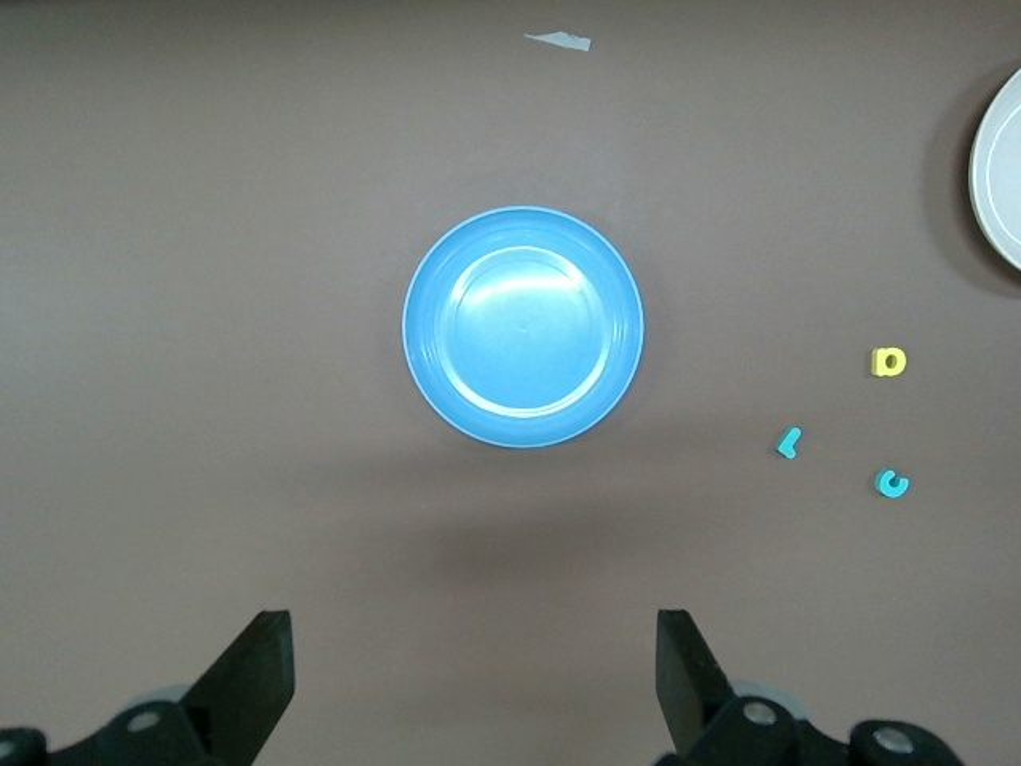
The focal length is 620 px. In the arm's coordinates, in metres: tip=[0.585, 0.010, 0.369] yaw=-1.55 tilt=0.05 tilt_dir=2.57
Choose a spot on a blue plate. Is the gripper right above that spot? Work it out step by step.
Blue plate: at (522, 307)
Going straight down, the gripper lands at: (515, 407)
Offset right in the image ≈ 0.008 m
Offset up in the image ≈ 0.084 m
Image right, in the arm's axes = (cos(yaw), sin(yaw)) = (cos(-1.55), sin(-1.55)) = (0.021, -1.000)
Image up, in the arm's axes = (-sin(yaw), cos(yaw)) = (1.000, 0.021)
Move = offset right × image right + offset up × image up = 0.008 × (0.021, -1.000) + 0.084 × (1.000, 0.021) = (0.084, -0.006) m
Goal = tip + move = (0.585, 0.010) + (0.084, -0.006) = (0.669, 0.004) m
Distance to move = √(0.084² + (-0.006)²) = 0.084 m
Lined up (within 0.02 m)? 0.084 ≥ 0.02, so no
